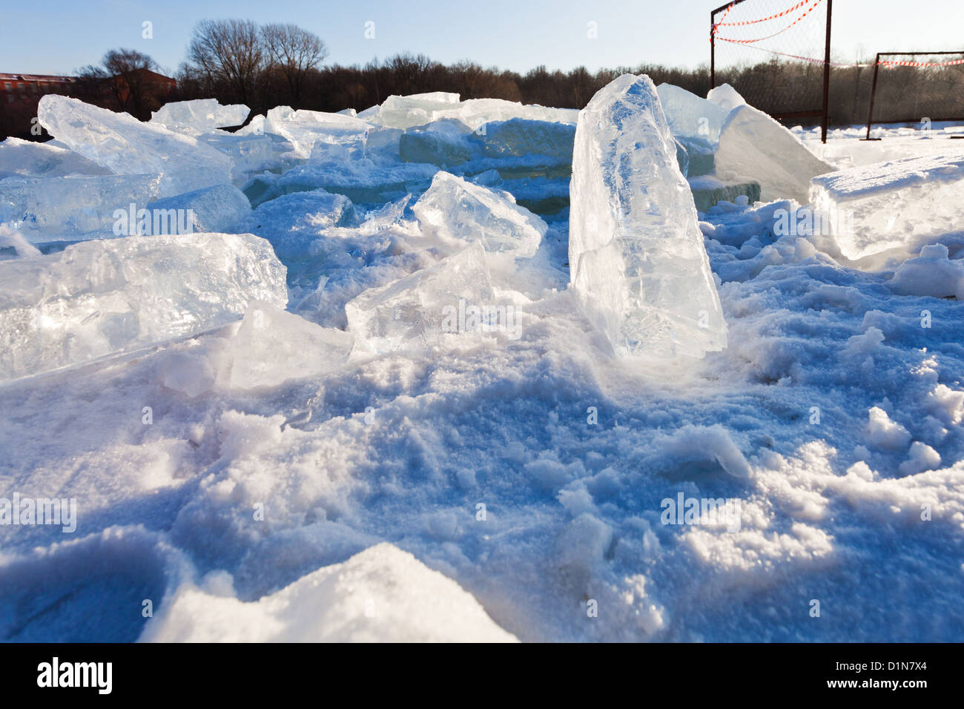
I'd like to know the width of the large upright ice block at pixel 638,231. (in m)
roughly 0.33 m
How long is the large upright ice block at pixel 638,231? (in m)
roughly 0.70 m
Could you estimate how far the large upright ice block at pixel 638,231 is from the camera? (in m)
roughly 1.53 m
